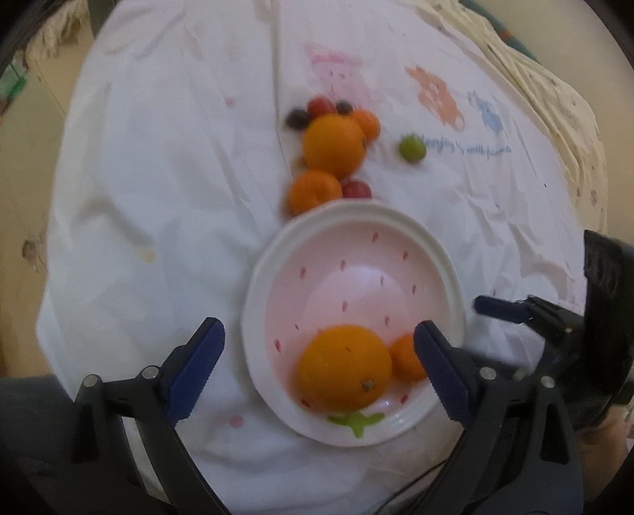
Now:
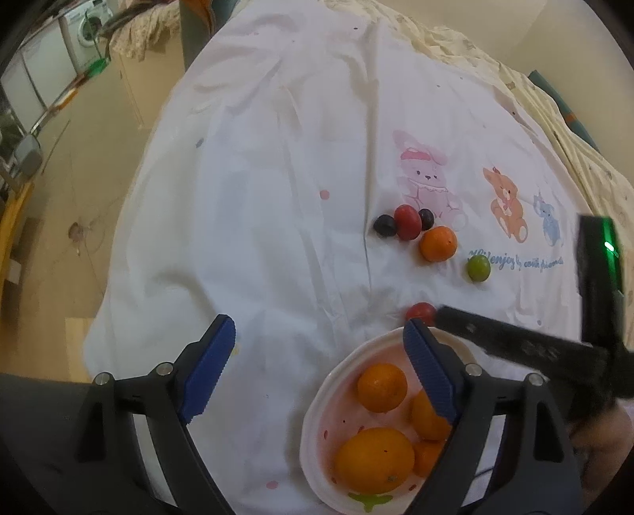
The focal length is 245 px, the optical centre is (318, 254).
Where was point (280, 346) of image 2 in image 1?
[201, 247]
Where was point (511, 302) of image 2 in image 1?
[458, 182]
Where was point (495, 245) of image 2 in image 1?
[428, 129]
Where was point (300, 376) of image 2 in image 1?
[229, 276]
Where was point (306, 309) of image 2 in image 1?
[223, 204]
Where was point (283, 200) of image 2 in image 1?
[188, 114]
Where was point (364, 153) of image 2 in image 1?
[270, 63]
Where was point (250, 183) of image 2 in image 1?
[156, 108]
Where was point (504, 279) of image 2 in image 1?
[444, 160]
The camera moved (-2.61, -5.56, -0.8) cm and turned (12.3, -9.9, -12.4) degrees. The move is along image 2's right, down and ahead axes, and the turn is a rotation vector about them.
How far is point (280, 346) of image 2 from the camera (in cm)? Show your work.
Match in image 1: (201, 247)
Lens distortion: too large to triangulate
Estimated depth ≈ 18.0 cm
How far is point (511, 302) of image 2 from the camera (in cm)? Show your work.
Match in image 1: (458, 182)
Lens distortion: too large to triangulate
Estimated depth ≈ 25.4 cm
